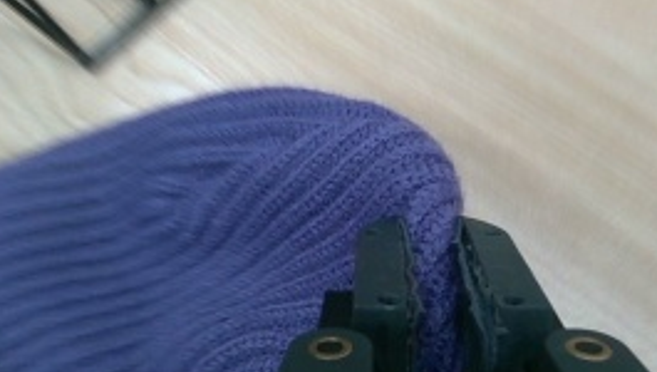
How far does the camera sit from the beanie at (167, 256)? Answer in a sentence.
=> Along the camera's viewing axis, the beanie at (167, 256) is 0.169 m out.
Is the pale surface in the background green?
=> No, it is a light beige, wood-like colour.
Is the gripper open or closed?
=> The gripper is closed on the fabric between its fingers.
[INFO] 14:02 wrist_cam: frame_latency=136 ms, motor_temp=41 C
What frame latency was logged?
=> 136 ms
Under 0.3 m from the camera, point (573, 229)?
=> Yes
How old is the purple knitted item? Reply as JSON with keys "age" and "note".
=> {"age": null, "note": "The photo can't show how old it is."}
